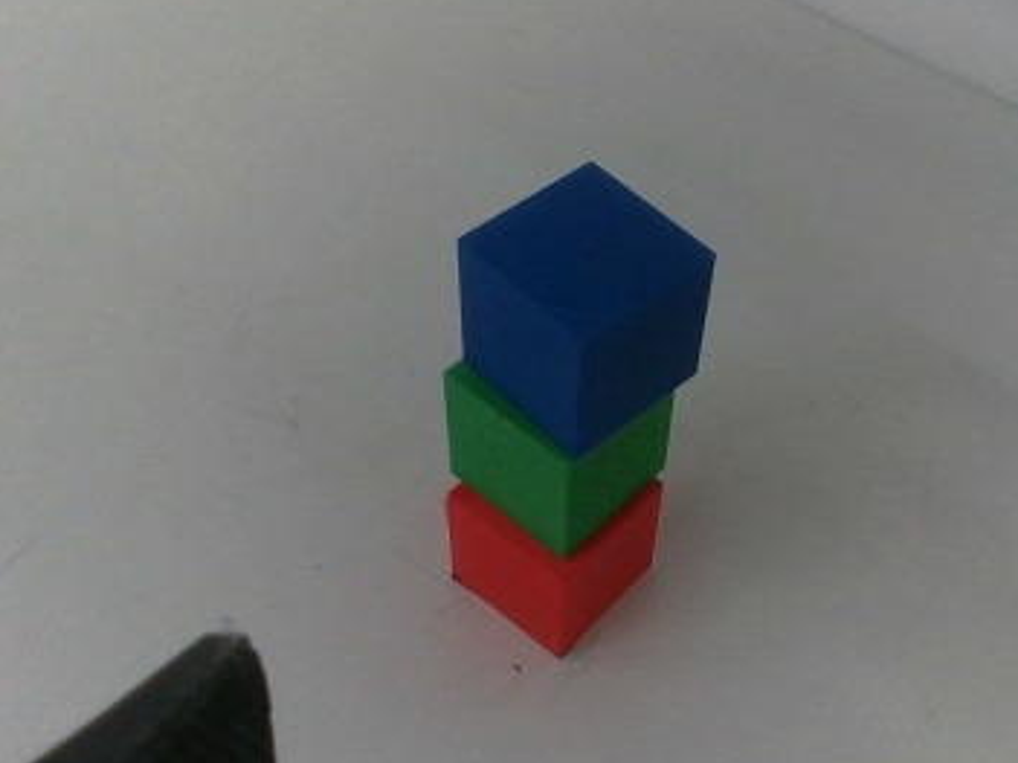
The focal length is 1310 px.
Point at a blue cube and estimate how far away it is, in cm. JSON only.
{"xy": [584, 271], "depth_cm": 33.5}
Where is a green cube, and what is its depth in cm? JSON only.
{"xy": [558, 491], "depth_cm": 36.9}
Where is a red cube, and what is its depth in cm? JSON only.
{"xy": [546, 590], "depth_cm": 40.9}
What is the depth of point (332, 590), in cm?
44.8
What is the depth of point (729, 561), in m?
0.465
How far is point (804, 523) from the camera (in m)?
0.476
